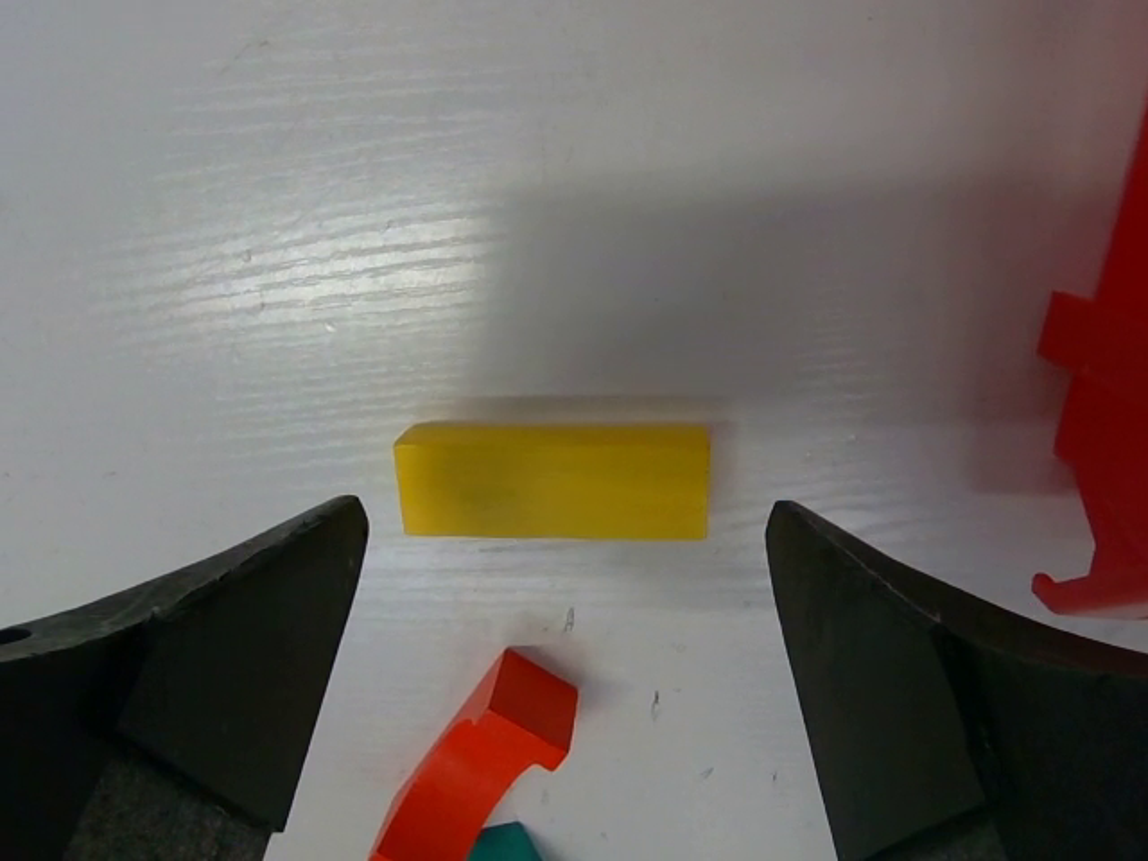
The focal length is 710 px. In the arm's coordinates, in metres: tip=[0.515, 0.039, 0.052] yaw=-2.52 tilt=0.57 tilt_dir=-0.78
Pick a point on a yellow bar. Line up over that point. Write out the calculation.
Yellow bar: pixel (603, 483)
Where the gripper would land: (574, 482)
Gap right in the picture ~ 0.007 m
Gap up in the picture ~ 0.000 m
Picture right, in the arm's axes = (cos(yaw), sin(yaw)) = (cos(-2.52), sin(-2.52)) = (-0.813, -0.582)
Picture up, in the arm's axes = (-sin(yaw), cos(yaw)) = (0.582, -0.813)
Move = gap right * picture right + gap up * picture up = 0.007 * (-0.813, -0.582) + 0.000 * (0.582, -0.813) = (-0.006, -0.004) m
Goal = tip + move = (0.515, 0.039) + (-0.006, -0.004) = (0.509, 0.035) m
Distance to move = sqrt((-0.006)**2 + (-0.004)**2) = 0.007 m
Already lined up (within 0.02 m)? 0.007 < 0.02, so yes
